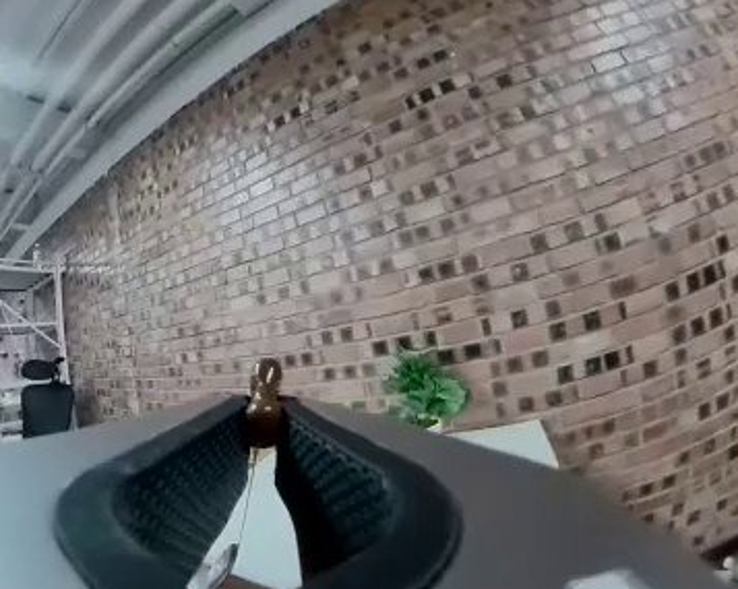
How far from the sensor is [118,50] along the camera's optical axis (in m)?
1.045

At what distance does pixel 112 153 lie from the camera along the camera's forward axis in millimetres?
1402

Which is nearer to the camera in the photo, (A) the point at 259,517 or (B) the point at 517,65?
(A) the point at 259,517

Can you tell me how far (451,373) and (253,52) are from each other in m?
1.495

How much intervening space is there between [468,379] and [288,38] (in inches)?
56.83

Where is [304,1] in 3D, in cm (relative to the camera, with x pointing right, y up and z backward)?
(-18.6, 127.4, -99.9)

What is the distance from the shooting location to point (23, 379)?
1.139 m

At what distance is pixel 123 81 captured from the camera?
1.025 m

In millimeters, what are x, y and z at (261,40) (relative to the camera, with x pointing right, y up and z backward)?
(-410, 1143, -1063)

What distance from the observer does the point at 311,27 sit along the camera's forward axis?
1.003m

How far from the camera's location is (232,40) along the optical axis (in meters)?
1.108

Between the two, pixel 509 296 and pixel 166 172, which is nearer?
pixel 509 296

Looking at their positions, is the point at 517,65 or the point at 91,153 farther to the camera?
the point at 91,153

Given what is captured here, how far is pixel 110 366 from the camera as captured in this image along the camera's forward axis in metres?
1.412

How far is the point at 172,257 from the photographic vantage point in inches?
48.80

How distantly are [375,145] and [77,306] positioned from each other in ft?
7.147

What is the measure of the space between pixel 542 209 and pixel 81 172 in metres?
2.750
